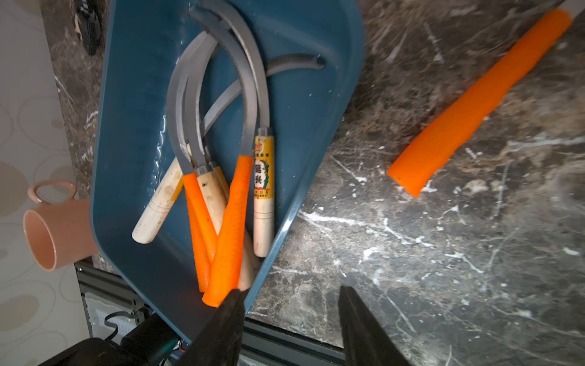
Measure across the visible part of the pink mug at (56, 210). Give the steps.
True size ≈ 12.5 cm
Edge pixels: (51, 180), (65, 265)
Size in the image = √((65 - 51)² + (265 - 180)²) = 86 px
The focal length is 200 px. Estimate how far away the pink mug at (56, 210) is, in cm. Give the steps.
Distance from the camera = focal length × true size / size in the image = 200 × 12.5 / 86 = 29.1 cm
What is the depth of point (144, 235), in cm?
23.9
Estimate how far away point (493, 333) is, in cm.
18.5
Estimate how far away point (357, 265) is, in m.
0.22
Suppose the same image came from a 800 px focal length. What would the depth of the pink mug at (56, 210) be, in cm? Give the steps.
Distance from the camera = focal length × true size / size in the image = 800 × 12.5 / 86 = 116.3 cm
